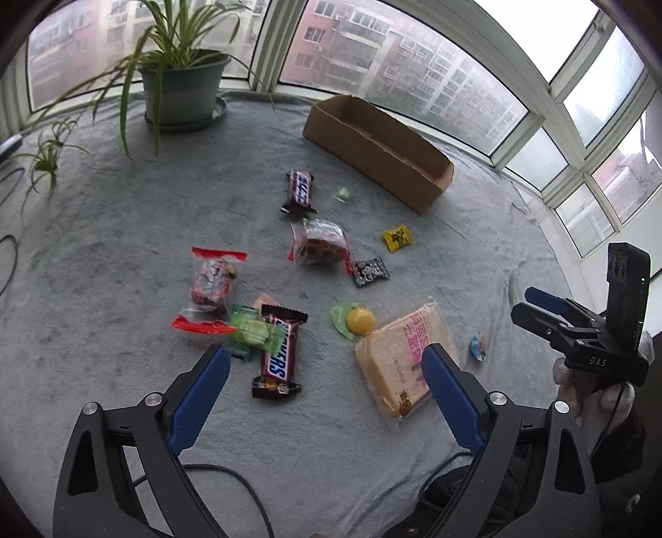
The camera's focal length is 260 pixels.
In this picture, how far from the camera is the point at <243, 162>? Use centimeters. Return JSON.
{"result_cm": 31.5}

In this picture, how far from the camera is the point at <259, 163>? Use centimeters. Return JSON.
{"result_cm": 32.5}

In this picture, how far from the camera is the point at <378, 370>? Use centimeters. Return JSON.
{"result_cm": 19.8}

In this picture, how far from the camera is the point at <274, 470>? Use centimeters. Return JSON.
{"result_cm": 16.1}

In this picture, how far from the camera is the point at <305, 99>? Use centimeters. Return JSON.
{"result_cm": 46.9}

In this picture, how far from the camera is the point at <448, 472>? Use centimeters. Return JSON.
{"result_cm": 19.5}

